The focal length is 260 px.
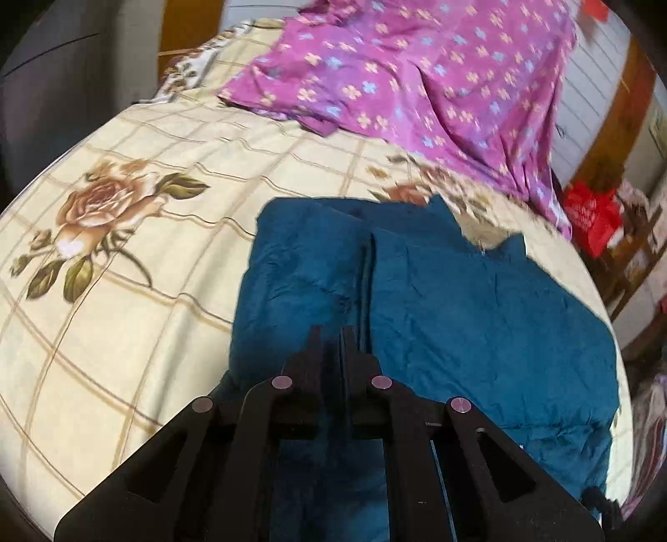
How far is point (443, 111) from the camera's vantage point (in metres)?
0.657

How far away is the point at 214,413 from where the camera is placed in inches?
2.37

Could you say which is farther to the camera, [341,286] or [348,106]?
[348,106]

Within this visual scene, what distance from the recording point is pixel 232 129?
390 mm

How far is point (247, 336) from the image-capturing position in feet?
0.466

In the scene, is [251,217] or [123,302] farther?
[251,217]

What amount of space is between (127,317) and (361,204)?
0.850ft

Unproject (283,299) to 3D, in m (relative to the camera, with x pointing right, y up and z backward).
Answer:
(-0.029, -0.016, -0.158)

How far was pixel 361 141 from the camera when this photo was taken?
0.491m

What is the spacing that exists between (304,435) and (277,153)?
0.390 meters

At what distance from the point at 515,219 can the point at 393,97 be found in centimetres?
43.9

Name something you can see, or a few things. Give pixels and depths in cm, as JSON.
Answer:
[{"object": "sheet", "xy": [125, 259], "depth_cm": 18.6}, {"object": "purple cloth", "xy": [417, 71], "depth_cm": 57.3}]

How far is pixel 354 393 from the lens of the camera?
0.072m

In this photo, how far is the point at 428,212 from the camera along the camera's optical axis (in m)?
0.298

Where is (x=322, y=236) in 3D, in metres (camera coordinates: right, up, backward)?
(-0.006, 0.029, -0.197)

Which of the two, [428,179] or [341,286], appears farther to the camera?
[428,179]

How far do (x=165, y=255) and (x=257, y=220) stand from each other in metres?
0.097

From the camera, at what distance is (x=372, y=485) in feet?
0.310
